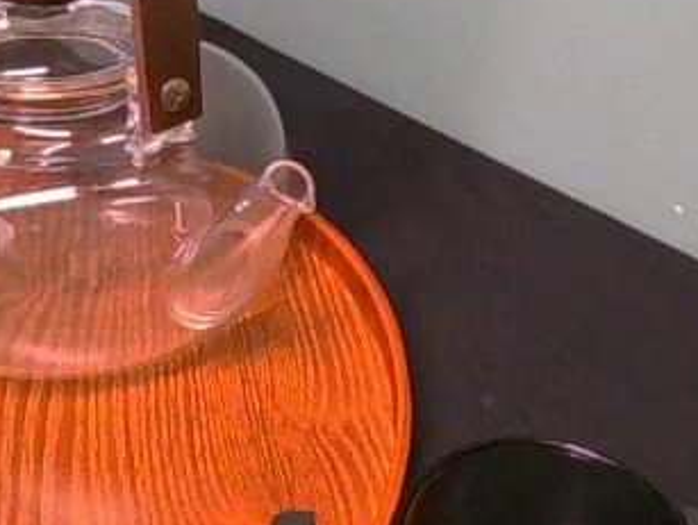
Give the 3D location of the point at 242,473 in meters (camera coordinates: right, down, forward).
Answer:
(-0.031, 0.062, 0.269)

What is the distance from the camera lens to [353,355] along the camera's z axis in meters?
0.31

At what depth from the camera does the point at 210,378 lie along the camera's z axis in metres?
0.30

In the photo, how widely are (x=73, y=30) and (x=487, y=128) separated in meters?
0.23

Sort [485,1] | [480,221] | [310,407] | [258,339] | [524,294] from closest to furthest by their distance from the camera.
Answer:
[310,407]
[258,339]
[524,294]
[480,221]
[485,1]

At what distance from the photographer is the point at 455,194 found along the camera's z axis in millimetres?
416

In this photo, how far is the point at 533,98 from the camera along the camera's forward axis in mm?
428

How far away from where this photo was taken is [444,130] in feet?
1.57

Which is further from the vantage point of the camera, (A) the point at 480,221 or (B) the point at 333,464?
(A) the point at 480,221

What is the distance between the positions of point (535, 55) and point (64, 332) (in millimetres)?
251

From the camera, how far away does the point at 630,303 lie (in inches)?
13.70

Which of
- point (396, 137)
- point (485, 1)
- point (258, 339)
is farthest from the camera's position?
point (396, 137)

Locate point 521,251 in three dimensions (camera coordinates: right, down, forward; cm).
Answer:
(7.4, -0.5, 37.8)

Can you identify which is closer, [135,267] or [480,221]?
[135,267]

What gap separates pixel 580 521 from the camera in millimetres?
211

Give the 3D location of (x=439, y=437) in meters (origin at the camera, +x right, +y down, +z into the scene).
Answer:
(0.030, 0.056, 0.287)

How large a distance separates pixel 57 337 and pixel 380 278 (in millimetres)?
129

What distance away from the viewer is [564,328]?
33.5 centimetres

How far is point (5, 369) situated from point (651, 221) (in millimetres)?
273

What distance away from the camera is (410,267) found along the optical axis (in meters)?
0.37

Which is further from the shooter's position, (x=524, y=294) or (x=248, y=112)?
(x=524, y=294)

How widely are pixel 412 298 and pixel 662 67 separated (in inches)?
5.82

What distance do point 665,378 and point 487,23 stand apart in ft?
0.67
